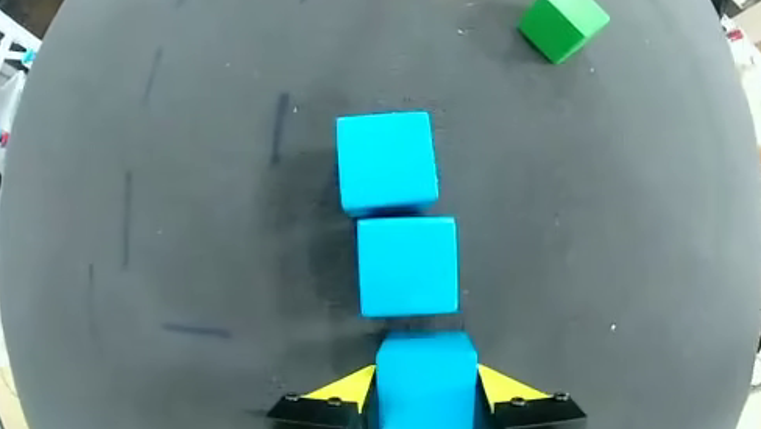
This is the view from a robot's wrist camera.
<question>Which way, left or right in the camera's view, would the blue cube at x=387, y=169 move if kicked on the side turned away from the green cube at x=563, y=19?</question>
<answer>right</answer>
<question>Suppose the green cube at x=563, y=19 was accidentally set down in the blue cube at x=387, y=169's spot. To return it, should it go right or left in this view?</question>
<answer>right</answer>
